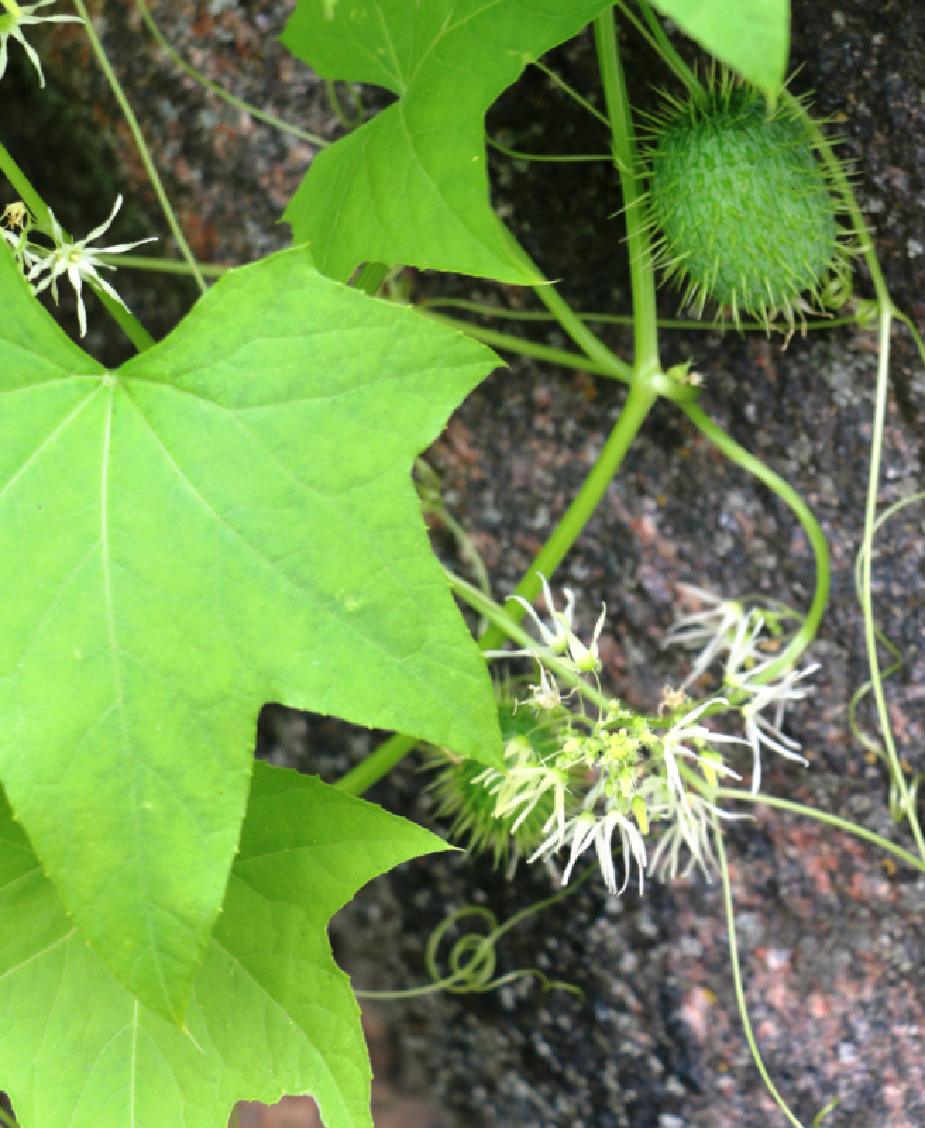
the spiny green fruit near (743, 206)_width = 37 millimeters
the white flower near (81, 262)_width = 18 millimeters
